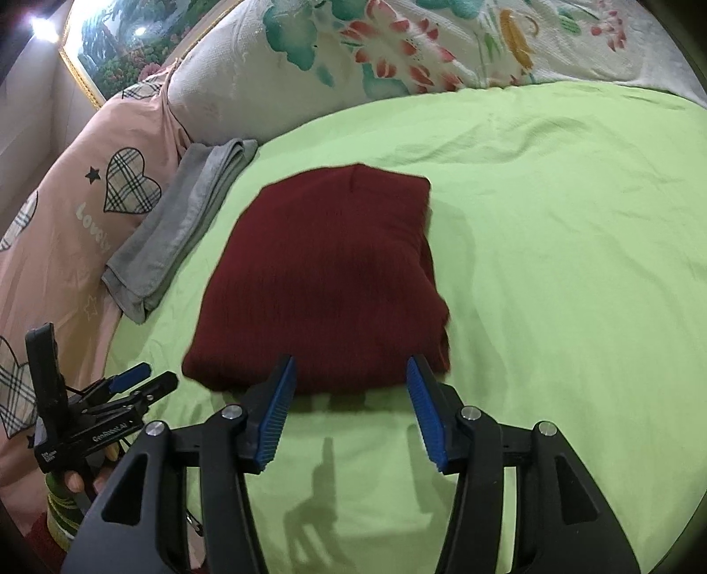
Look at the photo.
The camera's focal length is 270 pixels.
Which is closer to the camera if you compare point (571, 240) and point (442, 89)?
Point (571, 240).
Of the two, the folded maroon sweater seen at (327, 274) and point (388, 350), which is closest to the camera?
Point (388, 350).
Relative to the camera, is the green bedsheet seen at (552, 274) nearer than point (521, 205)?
Yep.
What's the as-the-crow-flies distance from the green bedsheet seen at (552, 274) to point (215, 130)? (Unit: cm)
About 79.0cm.
